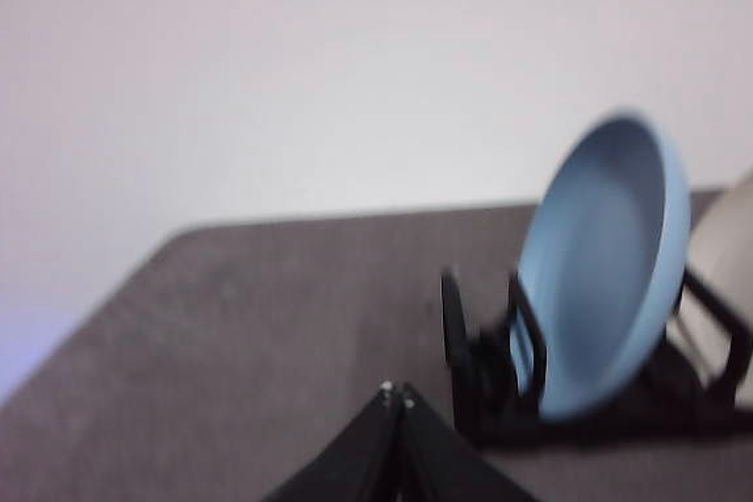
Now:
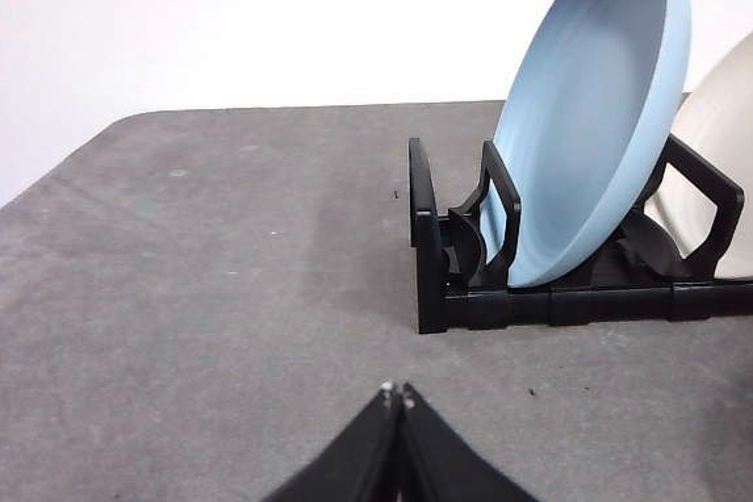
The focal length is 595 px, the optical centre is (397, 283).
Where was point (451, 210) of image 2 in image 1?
[482, 333]
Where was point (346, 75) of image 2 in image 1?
[380, 188]
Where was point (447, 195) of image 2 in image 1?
[478, 312]
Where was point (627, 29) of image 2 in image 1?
[636, 182]
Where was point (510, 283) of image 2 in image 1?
[541, 413]
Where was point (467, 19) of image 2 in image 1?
[490, 136]
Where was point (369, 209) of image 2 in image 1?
[406, 327]
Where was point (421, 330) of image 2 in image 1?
hidden
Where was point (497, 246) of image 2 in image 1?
[527, 373]
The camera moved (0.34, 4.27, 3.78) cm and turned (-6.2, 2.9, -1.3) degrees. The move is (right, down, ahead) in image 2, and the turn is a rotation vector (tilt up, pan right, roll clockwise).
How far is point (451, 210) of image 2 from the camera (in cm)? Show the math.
Same point in image 1: (482, 333)
Lens distortion: small
Corrected for the turn = (482, 333) rotated by (6.2, -2.9, 1.3) degrees = (451, 270)
Shift in y = 270 - 210 = 60 px
Pixels from centre = 270 - 283 = -13 px
Depth = (focal length × move down - pixels from centre × move ahead) / shift = (595 × 4.27 - (-13) × 3.78) / 60 = (2540.65 - (-49.14)) / 60 = 2589.79 / 60 = 43.2 cm
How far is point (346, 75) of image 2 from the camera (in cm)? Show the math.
Same point in image 1: (380, 188)
Lens distortion: small
Corrected for the turn = (380, 188) rotated by (6.2, -2.9, 1.3) degrees = (352, 119)
Shift in y = 119 - 75 = 44 px
Pixels from centre = 119 - 283 = -164 px
Depth = (focal length × move down - pixels from centre × move ahead) / shift = (595 × 4.27 - (-164) × 3.78) / 44 = (2540.65 - (-619.92)) / 44 = 3160.57 / 44 = 71.8 cm
